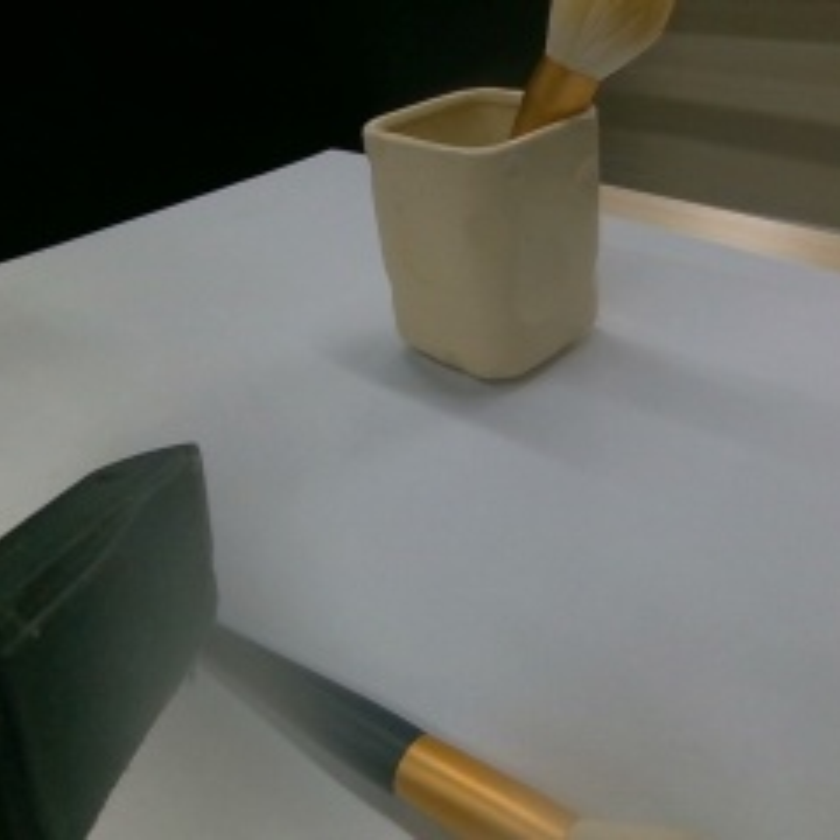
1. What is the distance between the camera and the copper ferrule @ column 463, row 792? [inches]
7.0 in
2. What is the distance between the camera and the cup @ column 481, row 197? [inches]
11.4 in
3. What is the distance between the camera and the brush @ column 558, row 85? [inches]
11.9 in
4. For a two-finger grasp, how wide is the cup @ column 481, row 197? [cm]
9.5 cm
